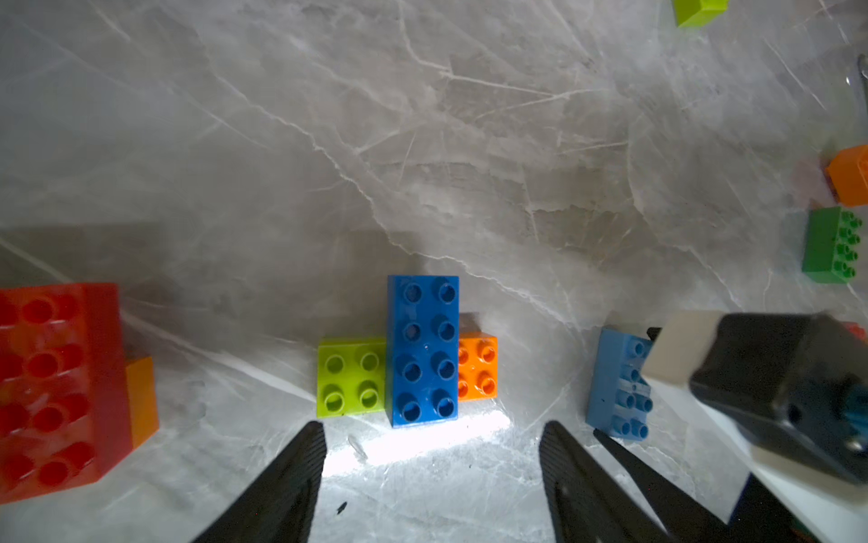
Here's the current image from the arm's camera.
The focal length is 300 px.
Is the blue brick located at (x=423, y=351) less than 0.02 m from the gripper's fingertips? No.
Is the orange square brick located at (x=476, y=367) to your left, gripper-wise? No.
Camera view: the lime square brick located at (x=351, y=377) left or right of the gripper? Left.
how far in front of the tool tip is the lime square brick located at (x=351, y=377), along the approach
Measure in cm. Approximately 4.7 cm.
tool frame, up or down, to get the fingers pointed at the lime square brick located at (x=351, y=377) Down.
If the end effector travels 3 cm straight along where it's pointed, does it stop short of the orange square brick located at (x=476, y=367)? Yes.
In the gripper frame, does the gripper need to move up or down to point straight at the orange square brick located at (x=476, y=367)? Down.
